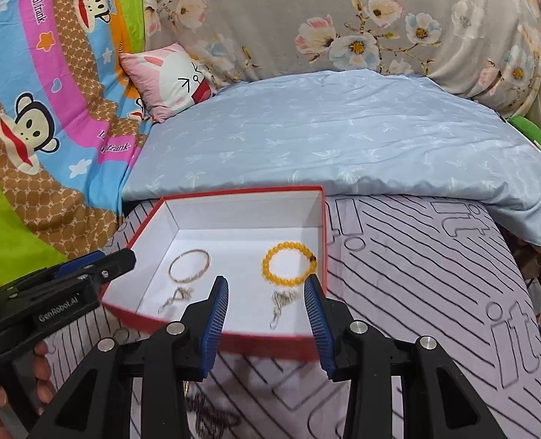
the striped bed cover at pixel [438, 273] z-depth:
22.4 cm
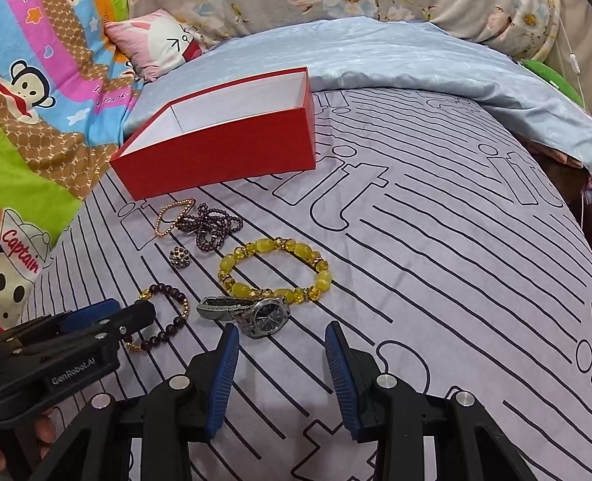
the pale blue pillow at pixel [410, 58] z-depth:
44.1 cm
